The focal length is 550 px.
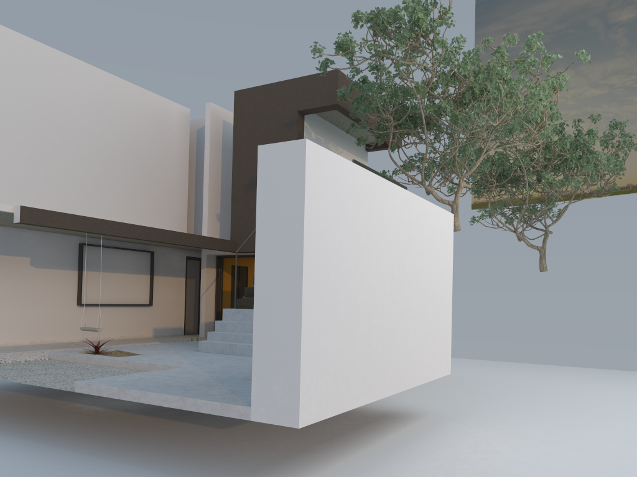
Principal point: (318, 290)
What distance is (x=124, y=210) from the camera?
40.4 feet

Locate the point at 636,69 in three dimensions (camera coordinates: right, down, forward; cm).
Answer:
(1063, -739, 1838)

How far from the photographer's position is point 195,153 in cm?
1484

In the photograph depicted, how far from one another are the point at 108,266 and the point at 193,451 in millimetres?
7146

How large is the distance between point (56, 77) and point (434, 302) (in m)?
8.73

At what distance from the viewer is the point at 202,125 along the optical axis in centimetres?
1473

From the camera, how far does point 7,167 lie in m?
10.0

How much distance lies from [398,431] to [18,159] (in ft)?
27.7

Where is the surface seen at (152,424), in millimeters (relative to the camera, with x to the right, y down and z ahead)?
(-2168, 1758, 7184)

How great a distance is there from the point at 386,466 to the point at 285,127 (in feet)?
27.9

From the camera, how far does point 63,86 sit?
11.0 meters

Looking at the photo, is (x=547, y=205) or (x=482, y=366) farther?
(x=547, y=205)

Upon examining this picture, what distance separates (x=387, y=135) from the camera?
10786 millimetres

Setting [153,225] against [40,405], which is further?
[153,225]

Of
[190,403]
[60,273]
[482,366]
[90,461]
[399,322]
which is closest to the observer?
[190,403]

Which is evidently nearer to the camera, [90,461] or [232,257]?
[90,461]

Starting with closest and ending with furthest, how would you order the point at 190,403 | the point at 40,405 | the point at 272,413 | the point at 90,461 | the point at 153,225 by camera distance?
the point at 272,413 → the point at 190,403 → the point at 90,461 → the point at 40,405 → the point at 153,225

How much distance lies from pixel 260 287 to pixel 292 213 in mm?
686

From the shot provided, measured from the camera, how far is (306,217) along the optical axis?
450 centimetres

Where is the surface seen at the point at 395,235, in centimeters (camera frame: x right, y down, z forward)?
(87, -62, 617)

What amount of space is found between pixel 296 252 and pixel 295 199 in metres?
0.44

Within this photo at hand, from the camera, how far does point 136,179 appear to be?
12594 millimetres

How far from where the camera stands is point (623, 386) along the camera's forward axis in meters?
11.7
